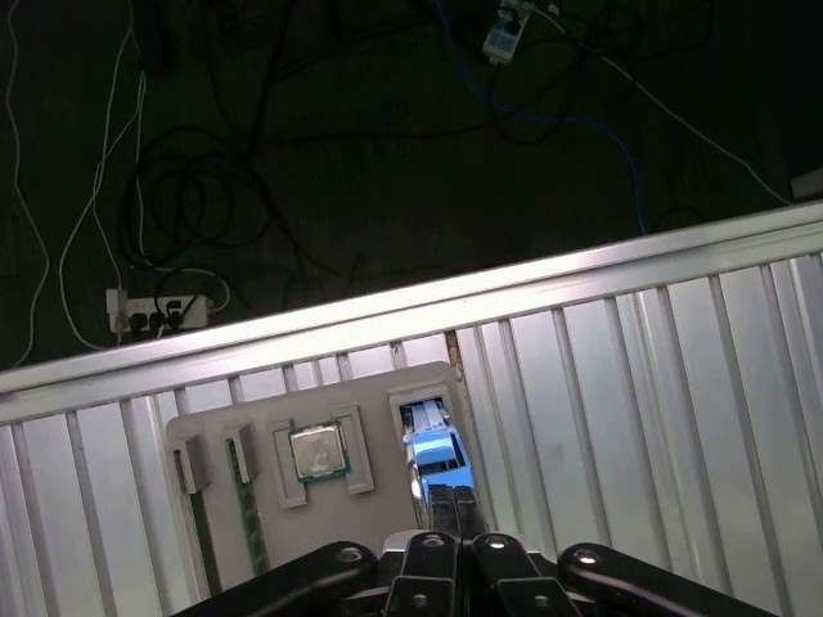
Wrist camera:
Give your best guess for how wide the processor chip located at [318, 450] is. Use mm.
34 mm
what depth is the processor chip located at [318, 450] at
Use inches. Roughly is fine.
14 in
